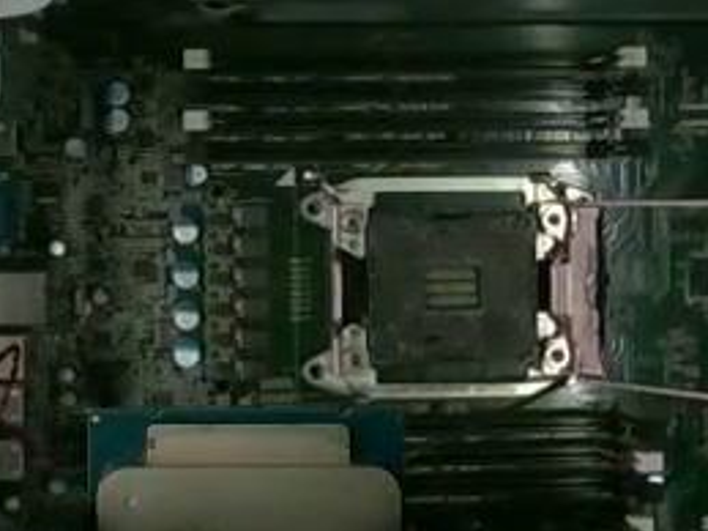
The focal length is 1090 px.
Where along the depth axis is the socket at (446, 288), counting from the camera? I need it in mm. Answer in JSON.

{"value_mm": 387}

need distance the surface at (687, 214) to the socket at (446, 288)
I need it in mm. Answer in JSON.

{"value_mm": 90}

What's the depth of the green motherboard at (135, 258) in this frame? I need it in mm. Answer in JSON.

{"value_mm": 368}

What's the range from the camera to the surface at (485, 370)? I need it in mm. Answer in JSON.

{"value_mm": 391}

